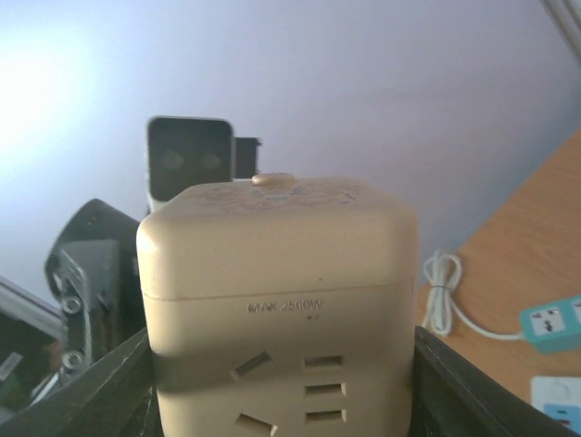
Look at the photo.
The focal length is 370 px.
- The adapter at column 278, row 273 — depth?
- Around 2.8 inches
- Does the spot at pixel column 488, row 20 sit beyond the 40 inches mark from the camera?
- No
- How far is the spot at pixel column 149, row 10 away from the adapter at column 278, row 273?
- Around 24.1 inches
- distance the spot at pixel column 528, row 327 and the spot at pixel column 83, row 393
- Around 21.6 inches
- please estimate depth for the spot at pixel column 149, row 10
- Around 21.4 inches
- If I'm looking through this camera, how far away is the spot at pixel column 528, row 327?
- Around 18.6 inches
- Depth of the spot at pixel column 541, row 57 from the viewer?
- Around 26.0 inches
